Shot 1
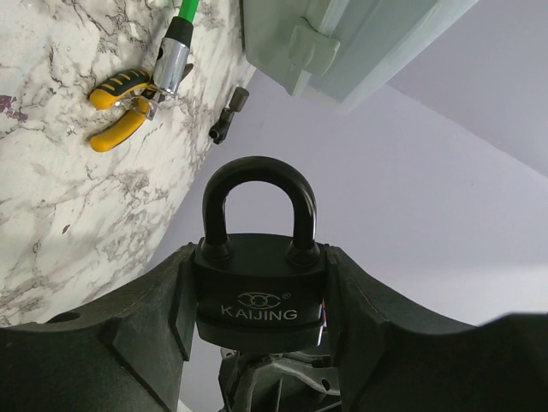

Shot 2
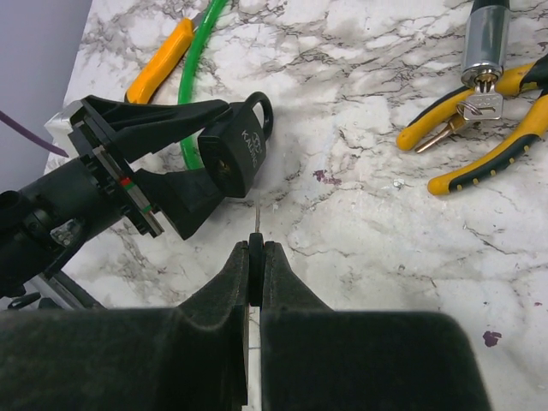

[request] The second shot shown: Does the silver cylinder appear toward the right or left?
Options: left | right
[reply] right
